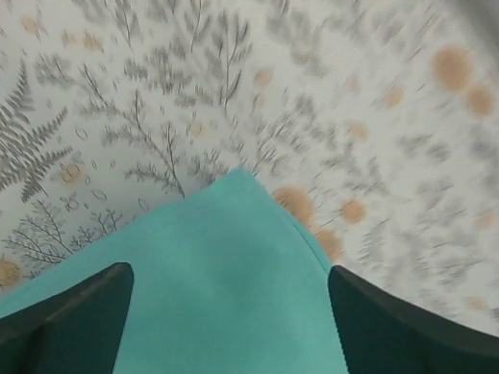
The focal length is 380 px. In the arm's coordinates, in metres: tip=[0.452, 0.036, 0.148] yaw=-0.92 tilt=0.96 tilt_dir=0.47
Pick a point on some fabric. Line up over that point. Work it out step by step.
Fabric: at (231, 366)
Where the gripper would land: (190, 264)
Error right in the image ≈ 0.026 m
Error up in the image ≈ -0.068 m
Image right, in the arm's axes = (cos(yaw), sin(yaw)) = (cos(-0.92), sin(-0.92)) = (0.606, -0.796)
Image up, in the arm's axes = (-sin(yaw), cos(yaw)) = (0.796, 0.606)
Move = error right * image right + error up * image up = 0.026 * (0.606, -0.796) + (-0.068) * (0.796, 0.606) = (-0.038, -0.062) m
Target = tip + move = (0.452, 0.036) + (-0.038, -0.062) = (0.414, -0.026) m
Length of the move = sqrt((-0.038)^2 + (-0.062)^2) = 0.073 m
Lined up already (within 0.02 m)? 0.073 >= 0.02, so no
